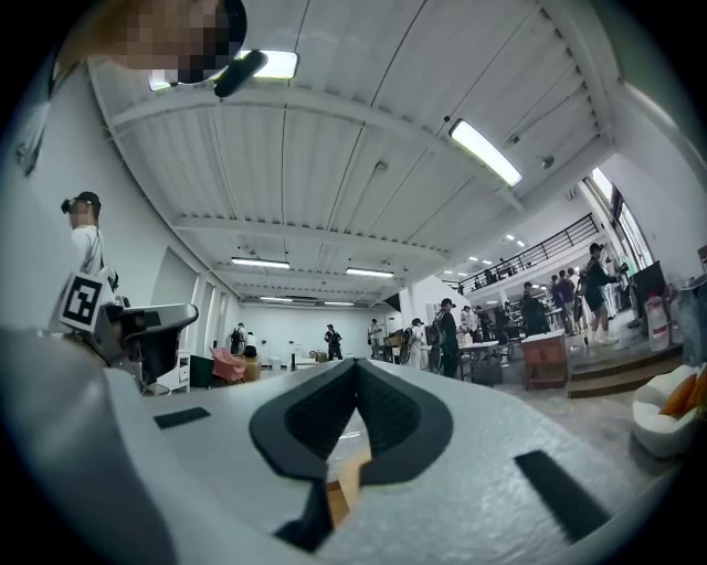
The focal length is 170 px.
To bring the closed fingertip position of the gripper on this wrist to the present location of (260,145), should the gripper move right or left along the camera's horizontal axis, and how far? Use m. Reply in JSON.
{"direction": "left", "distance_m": 0.987}

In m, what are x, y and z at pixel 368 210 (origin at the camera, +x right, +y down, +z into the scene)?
(0.186, -0.986, 2.365)

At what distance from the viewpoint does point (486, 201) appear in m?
2.083

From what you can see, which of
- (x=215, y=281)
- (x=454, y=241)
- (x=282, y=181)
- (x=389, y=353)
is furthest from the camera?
(x=389, y=353)

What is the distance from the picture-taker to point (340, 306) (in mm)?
6292

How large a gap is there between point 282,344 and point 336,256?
4015mm

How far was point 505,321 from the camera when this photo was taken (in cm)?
272.6

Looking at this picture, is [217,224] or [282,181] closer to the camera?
[282,181]

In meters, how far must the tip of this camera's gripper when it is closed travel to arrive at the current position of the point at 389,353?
5.666

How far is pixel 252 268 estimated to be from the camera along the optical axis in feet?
12.552

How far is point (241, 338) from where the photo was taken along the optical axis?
189.72 inches

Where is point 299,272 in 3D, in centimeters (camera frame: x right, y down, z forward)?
(-150.8, -11.0, 430.7)

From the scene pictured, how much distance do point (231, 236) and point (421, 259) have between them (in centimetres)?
421.5

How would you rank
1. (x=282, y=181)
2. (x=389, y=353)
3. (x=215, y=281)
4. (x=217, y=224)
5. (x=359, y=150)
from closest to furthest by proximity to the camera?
1. (x=359, y=150)
2. (x=282, y=181)
3. (x=217, y=224)
4. (x=215, y=281)
5. (x=389, y=353)

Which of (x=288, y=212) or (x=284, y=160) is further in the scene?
(x=288, y=212)

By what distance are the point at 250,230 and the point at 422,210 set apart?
2.733m

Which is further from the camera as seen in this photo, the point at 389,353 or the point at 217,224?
the point at 389,353

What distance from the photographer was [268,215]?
7.618ft

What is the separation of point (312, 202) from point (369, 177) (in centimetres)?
86.7

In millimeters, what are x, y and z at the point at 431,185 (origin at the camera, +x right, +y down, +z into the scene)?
(1001, -1200, 1925)

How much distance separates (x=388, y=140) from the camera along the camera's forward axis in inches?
54.75

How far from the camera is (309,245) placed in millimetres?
3197

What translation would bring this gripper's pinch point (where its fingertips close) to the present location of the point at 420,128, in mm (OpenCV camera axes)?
(622, -1467, 1099)

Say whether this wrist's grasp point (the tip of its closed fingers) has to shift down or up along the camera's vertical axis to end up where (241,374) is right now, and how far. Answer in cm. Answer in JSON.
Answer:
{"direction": "down", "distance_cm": 212.1}

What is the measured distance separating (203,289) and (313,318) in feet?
11.993

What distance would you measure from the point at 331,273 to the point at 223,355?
11.160 feet

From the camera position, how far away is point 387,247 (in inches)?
121.82
